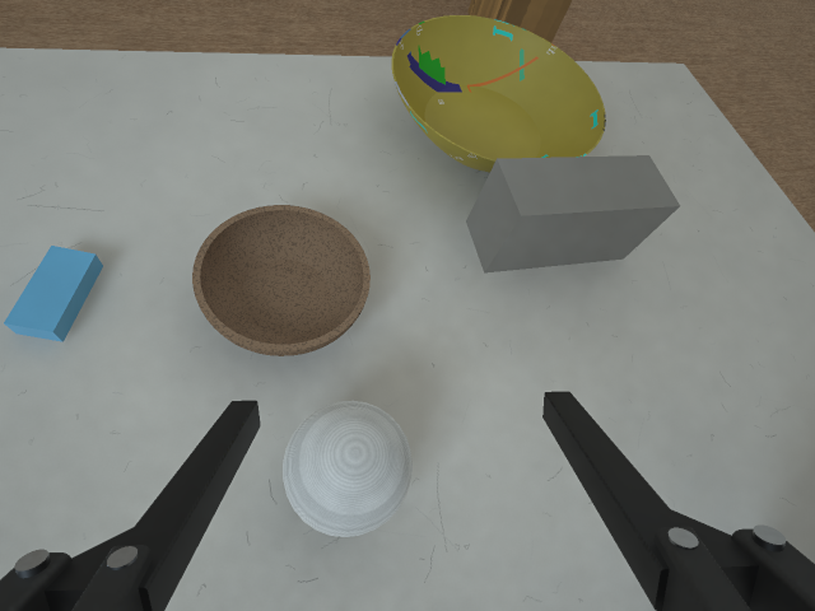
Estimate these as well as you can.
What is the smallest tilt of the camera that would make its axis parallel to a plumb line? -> 31°
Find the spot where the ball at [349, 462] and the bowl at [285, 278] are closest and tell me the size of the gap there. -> 3 cm
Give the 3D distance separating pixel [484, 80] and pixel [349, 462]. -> 34 cm
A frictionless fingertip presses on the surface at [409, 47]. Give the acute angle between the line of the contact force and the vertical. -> 57°
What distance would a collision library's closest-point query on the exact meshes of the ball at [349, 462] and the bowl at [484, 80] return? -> 17 cm
